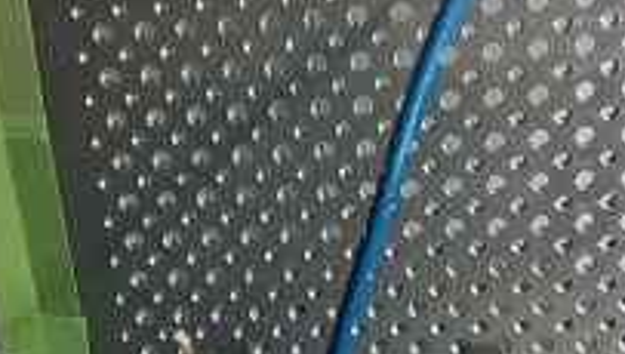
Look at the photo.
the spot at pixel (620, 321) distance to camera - 0.433m
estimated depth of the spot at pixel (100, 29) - 0.446m
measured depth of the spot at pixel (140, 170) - 0.457m
